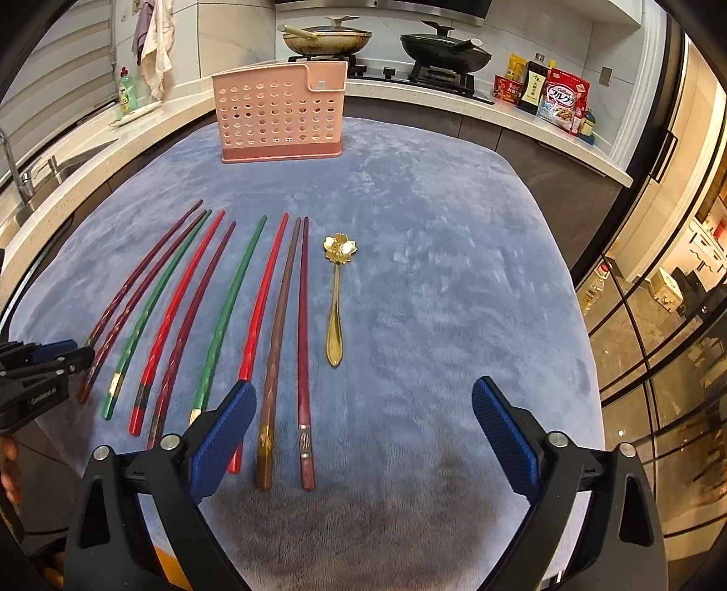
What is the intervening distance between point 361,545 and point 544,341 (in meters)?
0.214

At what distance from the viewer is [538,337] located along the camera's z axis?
21.4 centimetres

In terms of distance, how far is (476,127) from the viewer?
63.7 cm

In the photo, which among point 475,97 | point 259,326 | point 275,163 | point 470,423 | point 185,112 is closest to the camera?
point 470,423

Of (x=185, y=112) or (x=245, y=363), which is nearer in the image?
(x=245, y=363)

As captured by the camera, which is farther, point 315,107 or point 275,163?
point 275,163

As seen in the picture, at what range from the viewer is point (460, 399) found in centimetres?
17.8

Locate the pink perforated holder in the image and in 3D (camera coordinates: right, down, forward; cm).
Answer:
[280,114], at (-11.5, -25.9, 30.5)

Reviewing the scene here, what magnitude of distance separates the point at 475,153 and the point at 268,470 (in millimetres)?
569

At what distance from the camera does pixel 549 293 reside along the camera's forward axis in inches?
9.74

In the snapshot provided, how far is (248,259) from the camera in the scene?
234mm

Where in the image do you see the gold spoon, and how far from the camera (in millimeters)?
[336,296], 220 millimeters

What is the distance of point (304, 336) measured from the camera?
0.639 feet

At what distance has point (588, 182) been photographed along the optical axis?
0.647 metres

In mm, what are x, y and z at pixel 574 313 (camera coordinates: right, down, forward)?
(218, 9, 235)

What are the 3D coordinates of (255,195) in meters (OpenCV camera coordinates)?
(-0.131, -0.131, 0.299)

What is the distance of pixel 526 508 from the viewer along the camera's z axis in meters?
0.130

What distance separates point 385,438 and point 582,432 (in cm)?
16.9

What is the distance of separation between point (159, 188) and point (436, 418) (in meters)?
0.451
